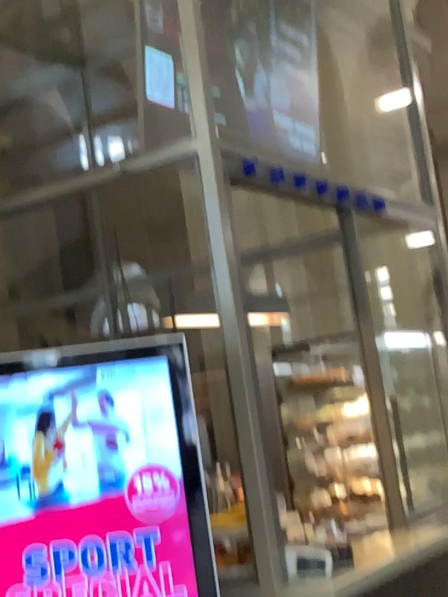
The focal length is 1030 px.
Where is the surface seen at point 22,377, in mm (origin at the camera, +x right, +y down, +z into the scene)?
(-625, 248, 3149)

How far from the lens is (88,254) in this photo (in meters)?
4.33

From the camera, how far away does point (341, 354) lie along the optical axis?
441 centimetres

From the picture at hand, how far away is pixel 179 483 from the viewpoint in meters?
3.19

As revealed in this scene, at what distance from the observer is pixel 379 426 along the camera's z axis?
4.54 m

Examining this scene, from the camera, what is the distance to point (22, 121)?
4393 millimetres

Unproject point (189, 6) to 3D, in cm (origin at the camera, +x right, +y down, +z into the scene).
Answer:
(-13, -108, 379)

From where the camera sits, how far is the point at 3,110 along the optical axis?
4.41 meters

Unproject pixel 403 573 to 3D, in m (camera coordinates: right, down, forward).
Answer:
(0.71, 1.09, 4.15)

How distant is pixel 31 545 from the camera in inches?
121

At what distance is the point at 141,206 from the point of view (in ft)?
14.1

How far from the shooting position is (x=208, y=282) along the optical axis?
353 cm
